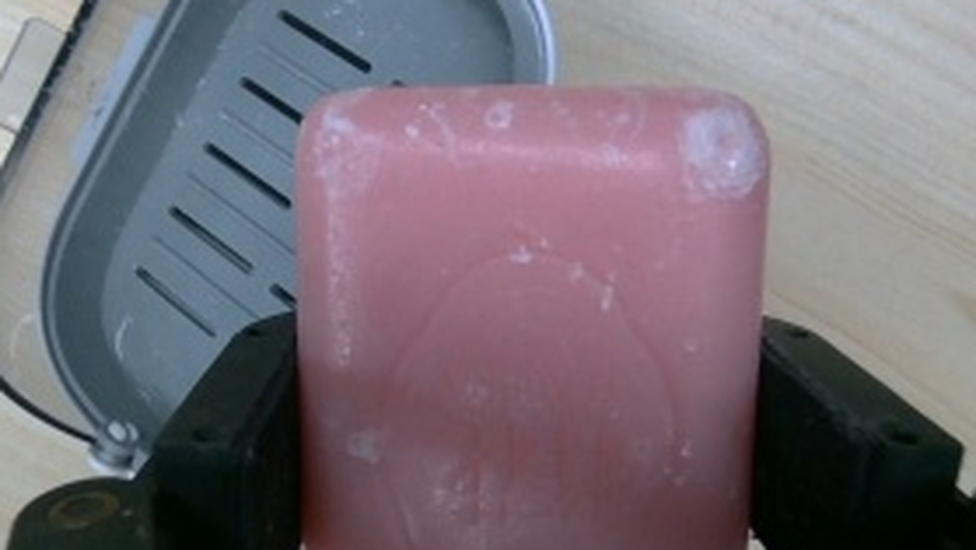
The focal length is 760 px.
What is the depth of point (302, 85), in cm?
16.2
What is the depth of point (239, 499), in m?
0.07
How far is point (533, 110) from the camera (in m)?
0.07
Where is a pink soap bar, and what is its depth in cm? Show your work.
Position in the image: (533, 218)
Endpoints: (306, 411), (750, 411)
Size in the image = 750 - 306 = 444 px
Real size ≈ 4.5 cm
Distance = focal length × real size / size in the image = 760 × 4.5 / 444 = 7.7 cm
